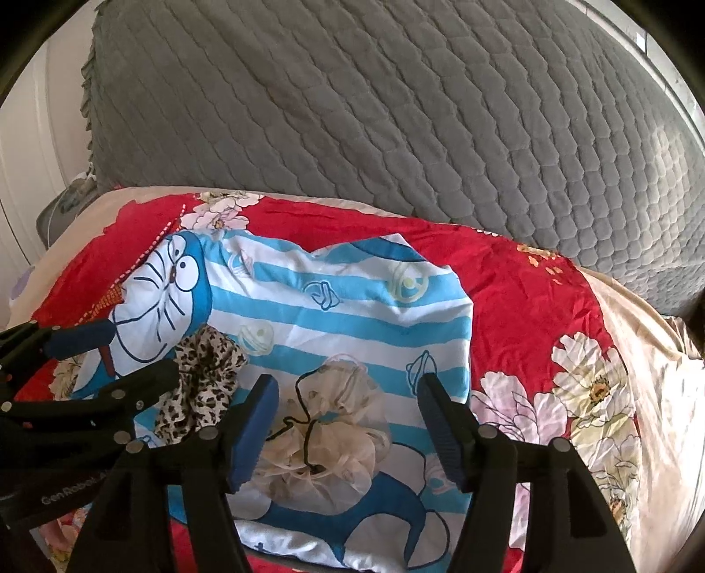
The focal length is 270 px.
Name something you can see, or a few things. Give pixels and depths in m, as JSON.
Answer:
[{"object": "red floral bedspread", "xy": [529, 300], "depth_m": 0.263}, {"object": "cartoon cloth", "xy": [353, 300], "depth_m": 0.227}, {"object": "black elastic", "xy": [308, 444], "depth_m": 0.136}]

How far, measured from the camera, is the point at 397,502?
14.5 cm

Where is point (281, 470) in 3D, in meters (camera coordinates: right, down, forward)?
(-0.040, 0.096, 0.136)

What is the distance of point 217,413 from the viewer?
0.521ft

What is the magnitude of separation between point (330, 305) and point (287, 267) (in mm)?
51

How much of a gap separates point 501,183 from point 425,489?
1.426 ft

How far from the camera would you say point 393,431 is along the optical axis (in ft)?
0.607

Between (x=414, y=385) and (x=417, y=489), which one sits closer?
(x=417, y=489)

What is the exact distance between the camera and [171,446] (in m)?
0.067

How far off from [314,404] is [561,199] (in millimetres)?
508

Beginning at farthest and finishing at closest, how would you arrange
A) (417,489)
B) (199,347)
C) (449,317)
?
(449,317) → (199,347) → (417,489)

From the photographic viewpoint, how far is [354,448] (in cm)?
13.3

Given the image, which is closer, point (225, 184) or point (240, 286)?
point (240, 286)

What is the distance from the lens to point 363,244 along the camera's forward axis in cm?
23.3

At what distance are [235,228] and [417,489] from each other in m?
0.350

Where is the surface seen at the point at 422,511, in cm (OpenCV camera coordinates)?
(4.5, 12.4, 12.8)

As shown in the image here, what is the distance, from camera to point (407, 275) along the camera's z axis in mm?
208

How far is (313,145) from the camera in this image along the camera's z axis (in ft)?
1.201
